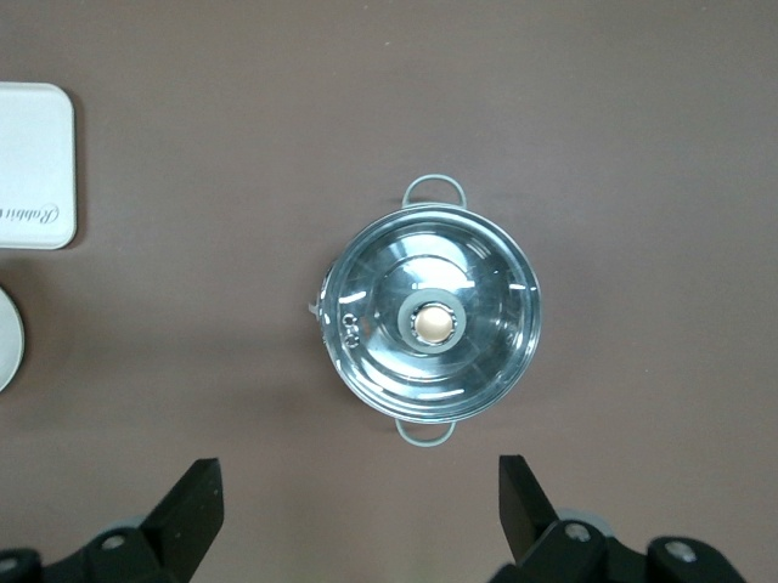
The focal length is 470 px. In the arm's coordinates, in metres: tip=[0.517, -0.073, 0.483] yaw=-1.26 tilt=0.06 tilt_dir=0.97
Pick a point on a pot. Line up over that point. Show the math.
Pot: at (428, 306)
Spot straight below the gripper: (393, 318)
Error right in the picture ≈ 0.038 m
Error up in the picture ≈ 0.026 m
Picture right, in the arm's axes = (cos(yaw), sin(yaw)) = (cos(-1.26), sin(-1.26)) = (0.306, -0.952)
Picture up, in the arm's axes = (-sin(yaw), cos(yaw)) = (0.952, 0.306)
Move = error right × picture right + error up × picture up = 0.038 × (0.306, -0.952) + 0.026 × (0.952, 0.306) = (0.036, -0.028) m
New position = tip + move = (0.517, -0.073) + (0.036, -0.028) = (0.553, -0.101) m
Distance to move = √(0.036² + (-0.028)²) = 0.046 m
Lined up before the move (within 0.02 m)? 0.046 ≥ 0.02, so no
